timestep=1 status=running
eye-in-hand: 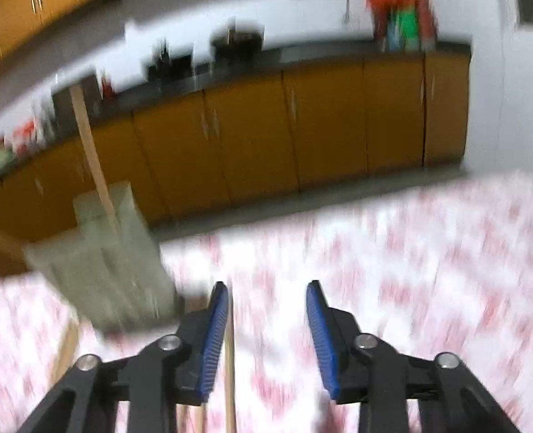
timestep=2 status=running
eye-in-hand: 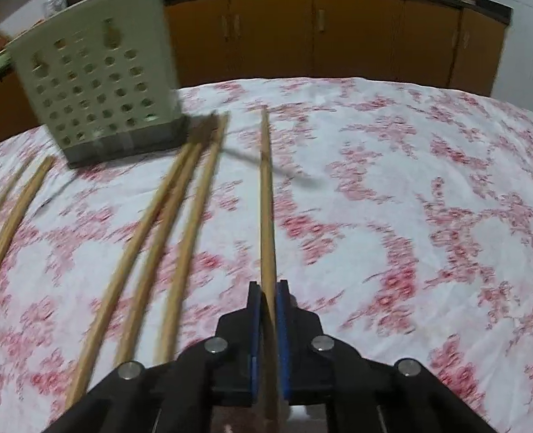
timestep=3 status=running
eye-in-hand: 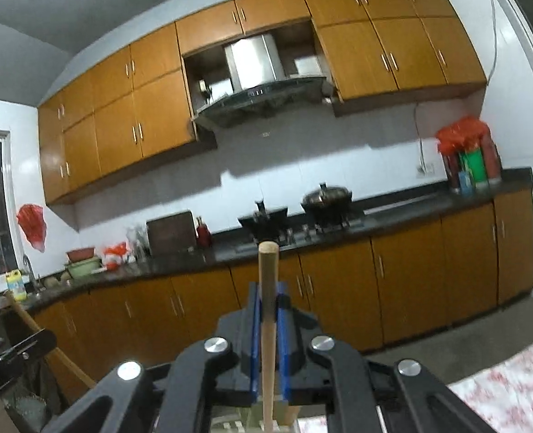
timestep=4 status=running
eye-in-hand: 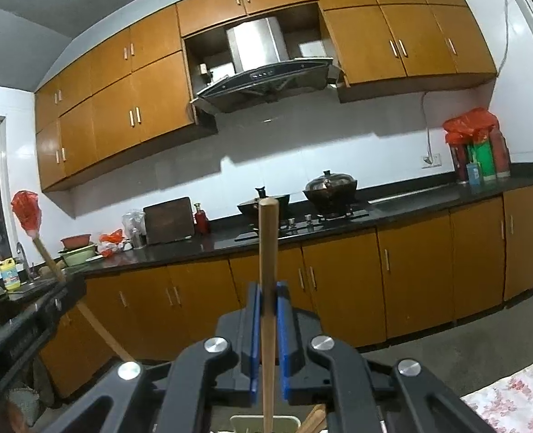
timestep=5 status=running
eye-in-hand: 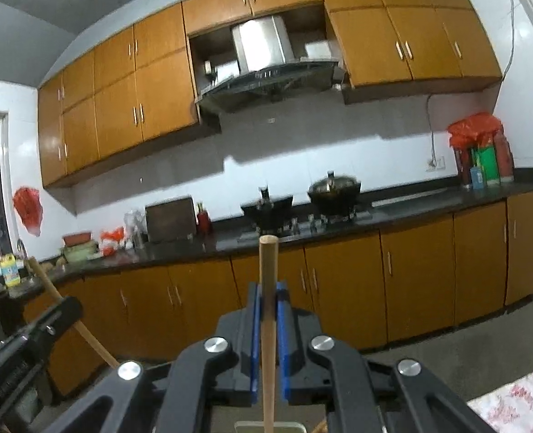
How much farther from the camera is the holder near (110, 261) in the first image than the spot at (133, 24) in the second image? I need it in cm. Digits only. 8.3
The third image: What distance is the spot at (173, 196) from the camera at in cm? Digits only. 216.4
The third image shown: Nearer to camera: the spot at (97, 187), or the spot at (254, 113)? spot at (254, 113)
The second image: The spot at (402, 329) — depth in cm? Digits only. 11.7
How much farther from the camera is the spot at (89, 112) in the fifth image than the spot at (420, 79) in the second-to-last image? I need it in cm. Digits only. 30.3
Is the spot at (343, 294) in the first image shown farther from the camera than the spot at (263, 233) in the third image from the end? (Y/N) N
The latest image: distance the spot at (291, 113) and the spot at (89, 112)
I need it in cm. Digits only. 153.1
